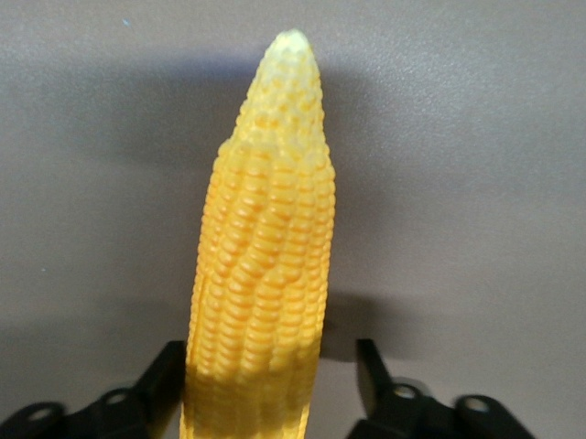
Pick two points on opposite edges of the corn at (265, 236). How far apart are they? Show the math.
Real size: about 4.2 cm
Edge pixels: (201, 230), (330, 243)
Size in the image = sqrt((330 - 201)^2 + (243 - 230)^2) = 130 px
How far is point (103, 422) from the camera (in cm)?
9.7
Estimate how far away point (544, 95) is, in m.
0.121
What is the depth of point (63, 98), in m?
0.128
